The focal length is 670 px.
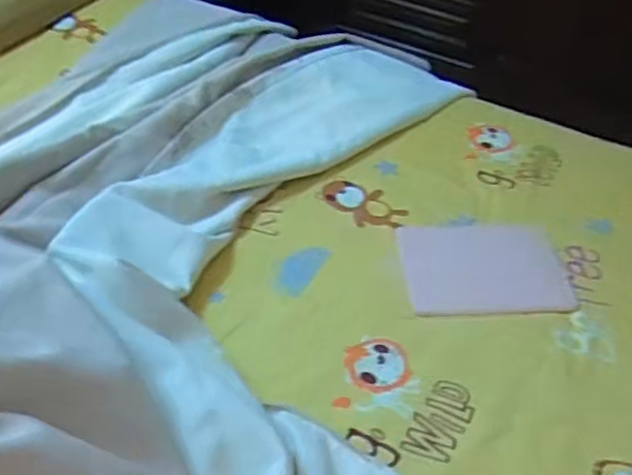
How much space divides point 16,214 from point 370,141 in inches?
23.80

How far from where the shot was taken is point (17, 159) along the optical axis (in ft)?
3.101

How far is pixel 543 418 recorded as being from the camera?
0.811m

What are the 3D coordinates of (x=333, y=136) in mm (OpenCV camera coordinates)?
(30, -180, 1189)

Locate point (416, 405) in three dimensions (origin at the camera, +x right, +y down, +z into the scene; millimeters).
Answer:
(124, 207, 819)

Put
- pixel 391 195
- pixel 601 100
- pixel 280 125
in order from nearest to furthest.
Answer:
pixel 391 195 → pixel 280 125 → pixel 601 100

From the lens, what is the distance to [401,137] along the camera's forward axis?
121.5 cm

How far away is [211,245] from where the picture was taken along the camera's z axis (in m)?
0.990

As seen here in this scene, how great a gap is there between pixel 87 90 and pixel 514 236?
2.541 ft

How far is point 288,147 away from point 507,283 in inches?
17.51

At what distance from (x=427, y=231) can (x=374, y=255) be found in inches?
4.12

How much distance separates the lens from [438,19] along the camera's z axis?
8.013 ft

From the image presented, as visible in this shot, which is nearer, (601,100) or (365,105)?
(365,105)

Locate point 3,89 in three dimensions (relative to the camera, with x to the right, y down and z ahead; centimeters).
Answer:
(-61.9, -29.4, 131.9)

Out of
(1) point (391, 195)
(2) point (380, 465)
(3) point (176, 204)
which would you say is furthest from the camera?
(1) point (391, 195)

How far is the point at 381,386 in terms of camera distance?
2.749 ft

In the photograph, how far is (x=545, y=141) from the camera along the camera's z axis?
1.224m

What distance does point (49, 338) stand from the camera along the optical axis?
2.032 ft

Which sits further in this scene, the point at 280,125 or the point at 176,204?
the point at 280,125

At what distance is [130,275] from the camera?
30.67 inches

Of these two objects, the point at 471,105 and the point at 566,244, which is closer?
the point at 566,244

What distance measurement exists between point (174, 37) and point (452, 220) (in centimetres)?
72.0

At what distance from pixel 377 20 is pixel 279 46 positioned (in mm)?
1264
